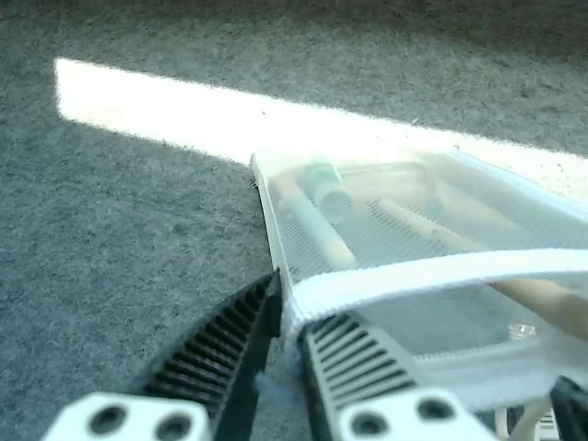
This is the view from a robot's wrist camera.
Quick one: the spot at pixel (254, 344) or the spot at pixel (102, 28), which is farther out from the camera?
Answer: spot at pixel (102, 28)
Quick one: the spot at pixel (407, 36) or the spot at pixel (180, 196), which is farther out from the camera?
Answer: spot at pixel (407, 36)
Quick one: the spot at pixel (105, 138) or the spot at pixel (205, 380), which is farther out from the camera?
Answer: spot at pixel (105, 138)
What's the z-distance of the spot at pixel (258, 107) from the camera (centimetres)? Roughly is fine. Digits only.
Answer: 32
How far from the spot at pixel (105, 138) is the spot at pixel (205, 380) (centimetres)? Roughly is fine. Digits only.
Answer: 27
